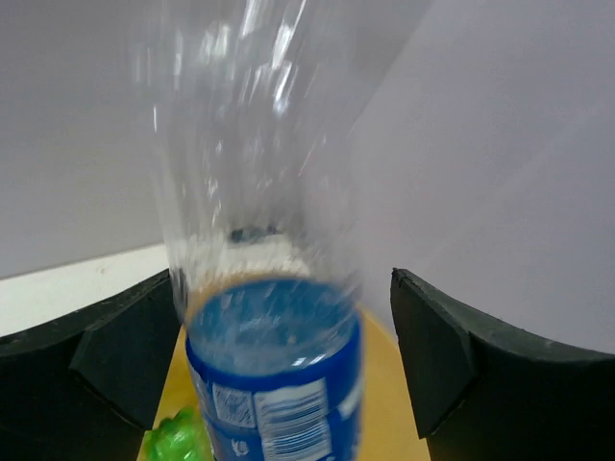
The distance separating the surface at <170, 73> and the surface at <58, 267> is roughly 12 inches.
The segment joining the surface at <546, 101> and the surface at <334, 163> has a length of 13 inches.
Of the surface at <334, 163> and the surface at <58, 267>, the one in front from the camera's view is the surface at <58, 267>.
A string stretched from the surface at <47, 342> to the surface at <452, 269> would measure 22 inches.
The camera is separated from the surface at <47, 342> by 3 inches.
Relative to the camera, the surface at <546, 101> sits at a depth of 17 inches.
